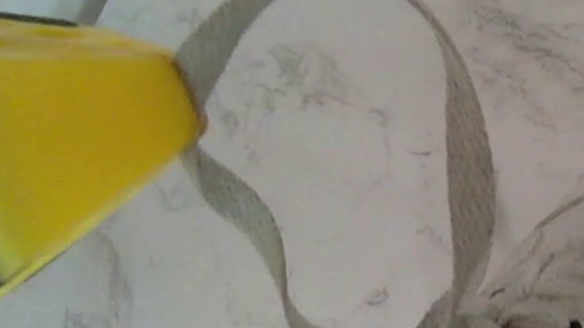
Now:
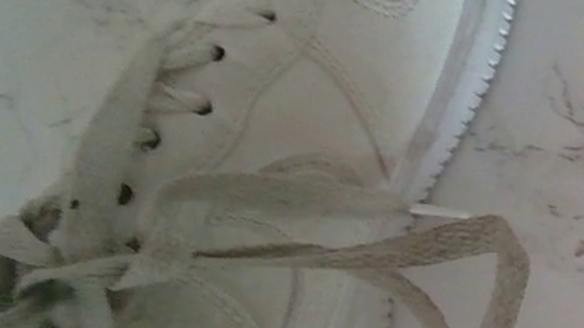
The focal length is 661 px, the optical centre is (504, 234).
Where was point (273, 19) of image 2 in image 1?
out of view
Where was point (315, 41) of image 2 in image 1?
out of view
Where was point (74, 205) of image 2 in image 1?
out of view
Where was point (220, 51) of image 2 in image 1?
out of view
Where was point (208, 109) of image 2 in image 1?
out of view
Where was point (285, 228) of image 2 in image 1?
out of view
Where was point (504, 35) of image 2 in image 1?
out of view
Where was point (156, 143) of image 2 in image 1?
out of view
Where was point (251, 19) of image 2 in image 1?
out of view
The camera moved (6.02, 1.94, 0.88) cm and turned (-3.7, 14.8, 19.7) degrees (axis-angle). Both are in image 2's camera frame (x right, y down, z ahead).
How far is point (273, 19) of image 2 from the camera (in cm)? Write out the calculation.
Same point in image 1: out of view, so can't triangulate
Depth by eye ≈ 14.9 cm
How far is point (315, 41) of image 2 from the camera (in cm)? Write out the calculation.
Same point in image 1: out of view, so can't triangulate
Depth by eye ≈ 15.3 cm
